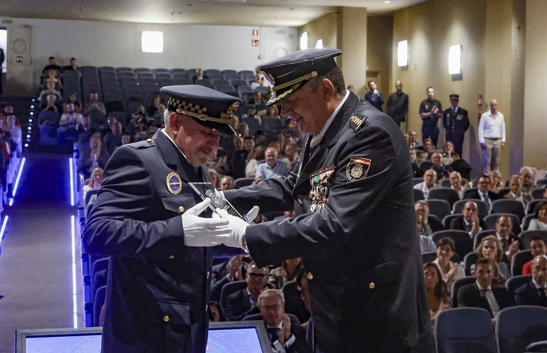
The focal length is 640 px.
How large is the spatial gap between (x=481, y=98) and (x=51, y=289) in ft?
29.5

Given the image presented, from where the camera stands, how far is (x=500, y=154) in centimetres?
1158

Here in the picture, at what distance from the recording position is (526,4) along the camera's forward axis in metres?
11.0

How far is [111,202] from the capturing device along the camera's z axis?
1957 millimetres

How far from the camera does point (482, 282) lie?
5.38 meters

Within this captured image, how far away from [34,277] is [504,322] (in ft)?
13.9

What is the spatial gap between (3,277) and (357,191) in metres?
5.20

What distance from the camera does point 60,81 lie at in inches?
589

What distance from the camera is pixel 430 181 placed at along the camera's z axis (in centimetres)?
828

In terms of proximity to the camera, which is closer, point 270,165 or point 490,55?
point 270,165

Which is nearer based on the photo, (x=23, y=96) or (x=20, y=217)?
(x=20, y=217)

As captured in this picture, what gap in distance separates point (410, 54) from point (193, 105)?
542 inches

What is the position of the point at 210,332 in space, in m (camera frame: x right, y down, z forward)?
(-0.33, 0.81, 3.36)

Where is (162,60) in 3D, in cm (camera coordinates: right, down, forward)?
(-332, -344, 1923)

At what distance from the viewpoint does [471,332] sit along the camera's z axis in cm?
457

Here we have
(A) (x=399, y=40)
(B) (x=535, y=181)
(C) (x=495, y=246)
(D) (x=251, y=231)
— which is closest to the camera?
(D) (x=251, y=231)

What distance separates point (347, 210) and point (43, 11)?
53.0 ft

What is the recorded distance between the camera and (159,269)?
201 centimetres

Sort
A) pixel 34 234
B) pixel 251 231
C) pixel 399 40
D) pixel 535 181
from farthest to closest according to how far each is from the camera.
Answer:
pixel 399 40, pixel 535 181, pixel 34 234, pixel 251 231

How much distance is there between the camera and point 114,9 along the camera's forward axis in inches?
630

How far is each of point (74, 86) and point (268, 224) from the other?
1335 centimetres

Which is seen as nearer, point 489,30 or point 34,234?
point 34,234

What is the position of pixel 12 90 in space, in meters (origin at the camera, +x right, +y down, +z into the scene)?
(-7.20, -2.36, 17.77)
